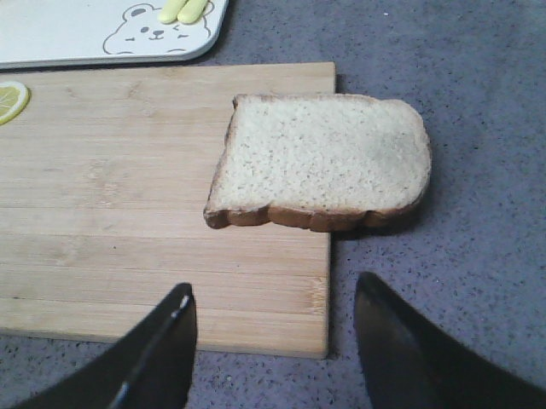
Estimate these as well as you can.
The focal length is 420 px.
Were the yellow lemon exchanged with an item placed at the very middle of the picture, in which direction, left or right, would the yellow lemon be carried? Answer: right
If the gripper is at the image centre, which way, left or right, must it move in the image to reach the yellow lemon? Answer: left
